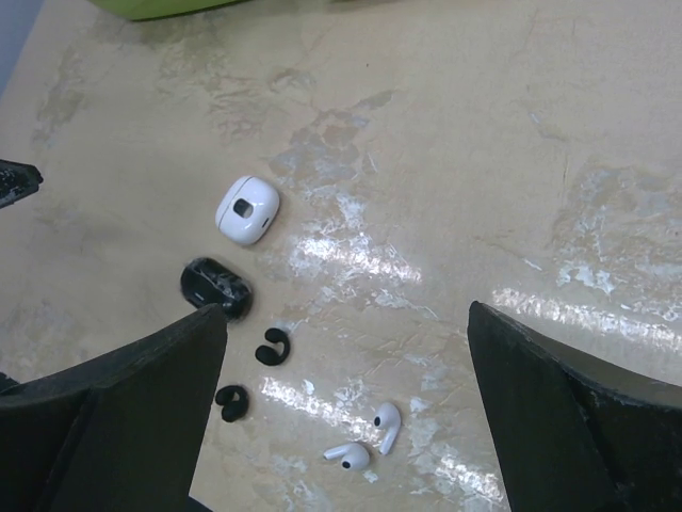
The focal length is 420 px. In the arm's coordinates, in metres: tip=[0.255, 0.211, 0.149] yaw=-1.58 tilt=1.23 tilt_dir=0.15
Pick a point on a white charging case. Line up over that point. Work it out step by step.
White charging case: at (247, 210)
Going straight down, the gripper lands at: (433, 352)
Error right in the image: about -0.129 m
Error up in the image: about 0.109 m
Image right, in the arm's axes = (cos(yaw), sin(yaw)) = (cos(-1.58), sin(-1.58)) = (-0.009, -1.000)
Image up, in the arm's axes = (-sin(yaw), cos(yaw)) = (1.000, -0.009)
Move = error right * image right + error up * image up = -0.129 * (-0.009, -1.000) + 0.109 * (1.000, -0.009) = (0.110, 0.128) m
New position = tip + move = (0.255, 0.211) + (0.110, 0.128) = (0.365, 0.339) m
Length of the move = sqrt(0.110^2 + 0.128^2) = 0.169 m
Lined up before moving (within 0.02 m)? 0.169 >= 0.02, so no
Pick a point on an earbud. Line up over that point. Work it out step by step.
Earbud: at (356, 456)
Going straight down, the gripper lands at: (433, 352)
Error right in the image: about -0.050 m
Error up in the image: about -0.061 m
Image right, in the arm's axes = (cos(yaw), sin(yaw)) = (cos(-1.58), sin(-1.58)) = (-0.009, -1.000)
Image up, in the arm's axes = (-sin(yaw), cos(yaw)) = (1.000, -0.009)
Move = error right * image right + error up * image up = -0.050 * (-0.009, -1.000) + (-0.061) * (1.000, -0.009) = (-0.061, 0.051) m
New position = tip + move = (0.255, 0.211) + (-0.061, 0.051) = (0.194, 0.262) m
Length of the move = sqrt((-0.061)^2 + 0.051^2) = 0.080 m
Lined up before moving (within 0.02 m)? 0.080 >= 0.02, so no
